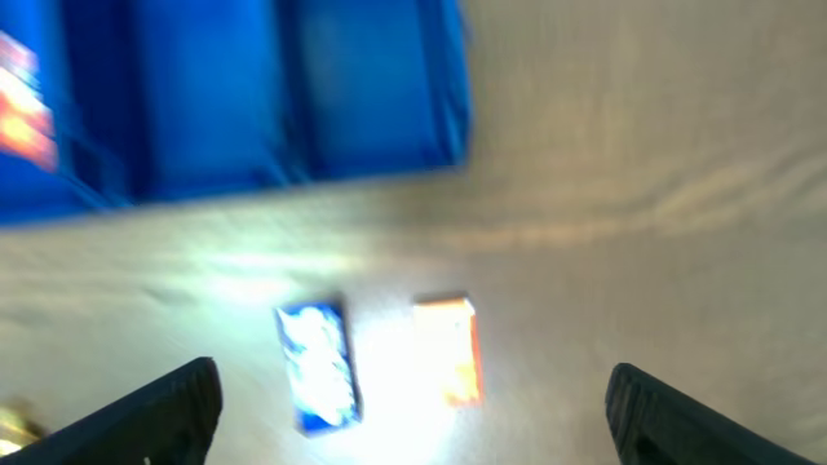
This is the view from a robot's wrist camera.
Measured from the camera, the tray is 0.27 m away.
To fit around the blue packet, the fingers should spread 0.04 m.
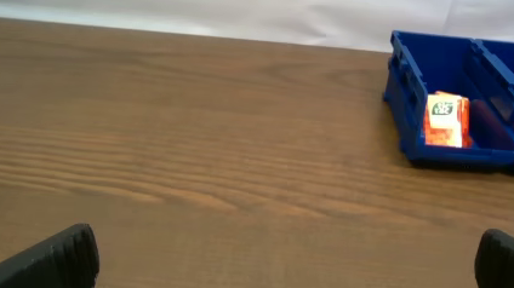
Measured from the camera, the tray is 0.36 m away.
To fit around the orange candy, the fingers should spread 0.04 m.
